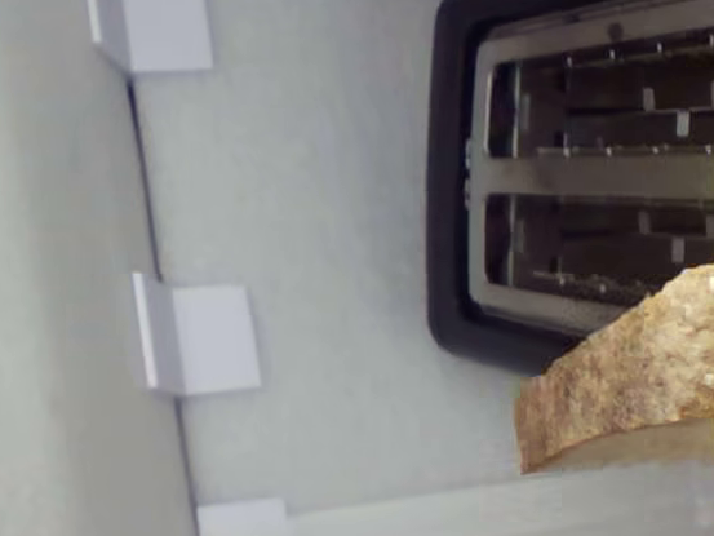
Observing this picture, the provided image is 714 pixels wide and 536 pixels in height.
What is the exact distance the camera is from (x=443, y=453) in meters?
0.722

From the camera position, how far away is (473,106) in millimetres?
645

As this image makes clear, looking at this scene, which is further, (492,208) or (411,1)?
(411,1)

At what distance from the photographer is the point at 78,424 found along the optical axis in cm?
50.8

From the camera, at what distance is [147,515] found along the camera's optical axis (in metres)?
0.555

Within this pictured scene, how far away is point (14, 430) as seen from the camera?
18.08 inches

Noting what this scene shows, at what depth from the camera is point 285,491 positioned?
657mm

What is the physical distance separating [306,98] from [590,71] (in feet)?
0.748

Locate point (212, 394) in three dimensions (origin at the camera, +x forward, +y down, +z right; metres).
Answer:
(0.656, 0.087, -0.098)

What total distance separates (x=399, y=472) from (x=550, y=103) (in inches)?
10.67

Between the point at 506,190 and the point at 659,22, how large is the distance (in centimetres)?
13.3

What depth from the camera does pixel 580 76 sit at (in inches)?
24.70

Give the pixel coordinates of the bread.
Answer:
[709,371]

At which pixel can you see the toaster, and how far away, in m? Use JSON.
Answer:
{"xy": [456, 235], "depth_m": 0.656}

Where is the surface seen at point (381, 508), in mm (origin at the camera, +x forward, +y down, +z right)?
(685, 171, 19)

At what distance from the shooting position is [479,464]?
2.400ft

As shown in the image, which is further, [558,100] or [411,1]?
[411,1]

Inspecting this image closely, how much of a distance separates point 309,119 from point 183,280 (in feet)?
0.565
